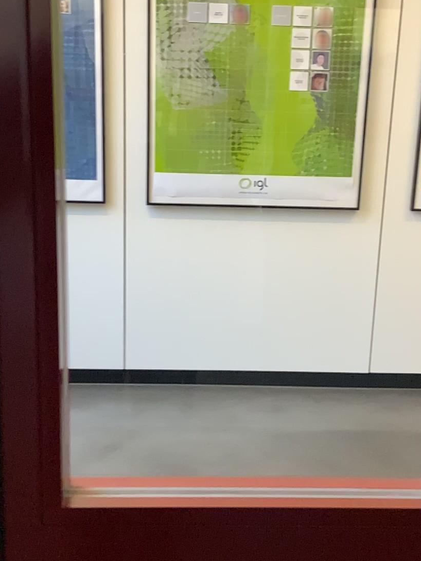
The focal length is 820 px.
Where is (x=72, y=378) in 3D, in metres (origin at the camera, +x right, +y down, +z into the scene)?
(-0.59, 0.42, 3.58)

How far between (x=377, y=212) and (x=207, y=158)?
777 millimetres

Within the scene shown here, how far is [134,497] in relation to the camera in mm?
866

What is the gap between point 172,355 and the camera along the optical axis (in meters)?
3.70

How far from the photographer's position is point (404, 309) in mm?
3685

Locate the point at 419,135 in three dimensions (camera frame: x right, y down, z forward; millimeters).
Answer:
(889, -617, 3435)

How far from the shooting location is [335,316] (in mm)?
3679

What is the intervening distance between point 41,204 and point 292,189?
2764mm

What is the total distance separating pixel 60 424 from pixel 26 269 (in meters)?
0.91

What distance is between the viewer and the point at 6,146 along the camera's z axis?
0.74m

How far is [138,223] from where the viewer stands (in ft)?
11.2

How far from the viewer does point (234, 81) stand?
3.33 meters

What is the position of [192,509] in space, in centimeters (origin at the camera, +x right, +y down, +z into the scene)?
(-2, 24, 87)

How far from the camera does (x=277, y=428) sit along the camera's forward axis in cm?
339

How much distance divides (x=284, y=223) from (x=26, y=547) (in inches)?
109

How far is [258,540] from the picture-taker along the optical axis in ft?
2.84
